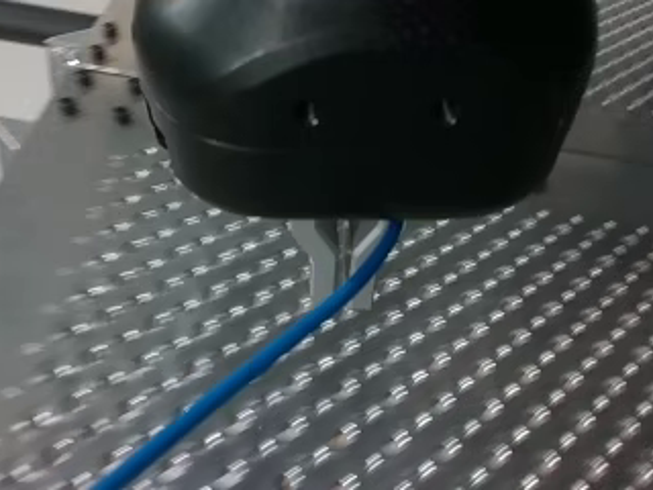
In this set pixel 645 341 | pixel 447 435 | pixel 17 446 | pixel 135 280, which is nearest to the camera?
pixel 17 446

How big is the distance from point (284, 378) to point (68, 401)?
8.1 cm

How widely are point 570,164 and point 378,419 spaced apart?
0.775 ft

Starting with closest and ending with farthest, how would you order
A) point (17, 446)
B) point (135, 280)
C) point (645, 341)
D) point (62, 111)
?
point (17, 446)
point (135, 280)
point (645, 341)
point (62, 111)

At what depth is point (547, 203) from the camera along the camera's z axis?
364 mm

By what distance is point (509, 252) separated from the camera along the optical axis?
12.88 inches

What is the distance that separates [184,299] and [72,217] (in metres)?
0.071

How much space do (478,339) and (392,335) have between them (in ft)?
0.130

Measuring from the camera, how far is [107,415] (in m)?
0.219

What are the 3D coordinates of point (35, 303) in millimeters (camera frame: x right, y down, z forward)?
(-118, 24, 248)

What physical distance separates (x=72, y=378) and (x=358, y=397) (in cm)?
11.0

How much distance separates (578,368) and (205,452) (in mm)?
168

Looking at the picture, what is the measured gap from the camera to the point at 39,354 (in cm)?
23.1

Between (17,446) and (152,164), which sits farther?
(152,164)

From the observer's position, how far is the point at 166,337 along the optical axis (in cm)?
24.8

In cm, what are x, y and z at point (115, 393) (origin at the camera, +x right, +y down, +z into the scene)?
(-7.9, 5.5, 22.6)

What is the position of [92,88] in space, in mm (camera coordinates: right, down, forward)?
(-136, -91, 359)

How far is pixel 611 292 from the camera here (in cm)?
32.0

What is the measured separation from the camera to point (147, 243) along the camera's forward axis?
11.09 inches

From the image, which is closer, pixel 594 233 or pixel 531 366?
pixel 531 366

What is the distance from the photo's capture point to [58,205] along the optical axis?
11.37 inches

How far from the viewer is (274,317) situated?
0.875 ft

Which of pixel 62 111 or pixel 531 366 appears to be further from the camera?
pixel 62 111
